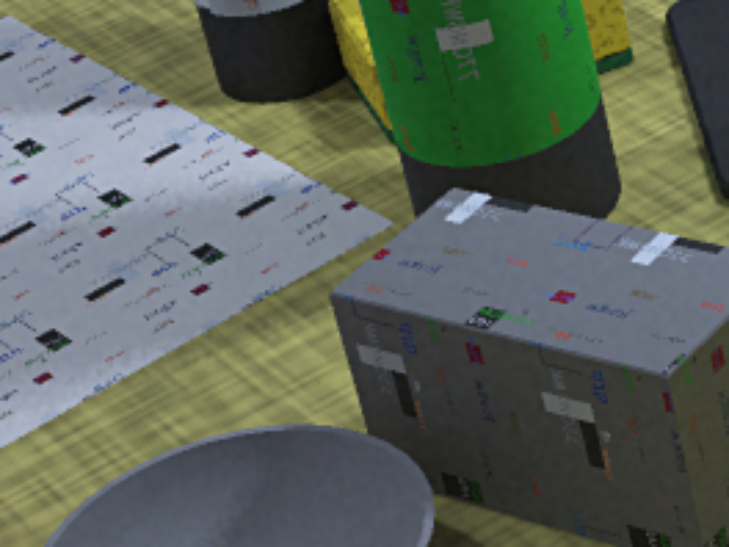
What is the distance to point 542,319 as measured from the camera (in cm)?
96.6

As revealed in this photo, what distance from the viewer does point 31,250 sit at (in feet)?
4.027

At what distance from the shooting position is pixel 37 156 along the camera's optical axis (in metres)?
1.291

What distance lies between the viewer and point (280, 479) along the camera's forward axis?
40.47 inches

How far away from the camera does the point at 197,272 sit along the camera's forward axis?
118.5 cm

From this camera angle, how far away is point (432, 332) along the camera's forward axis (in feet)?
3.231

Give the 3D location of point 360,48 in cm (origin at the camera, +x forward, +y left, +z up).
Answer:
(122.7, 0.1, 8.6)

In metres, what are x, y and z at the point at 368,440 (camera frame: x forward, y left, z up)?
(1.011, -0.001, -0.053)

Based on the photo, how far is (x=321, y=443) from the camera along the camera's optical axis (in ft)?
3.353

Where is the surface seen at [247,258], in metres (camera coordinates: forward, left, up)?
(1.185, 0.043, 0.006)

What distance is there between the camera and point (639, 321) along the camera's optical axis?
3.124 feet

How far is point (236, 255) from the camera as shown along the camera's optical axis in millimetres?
1189
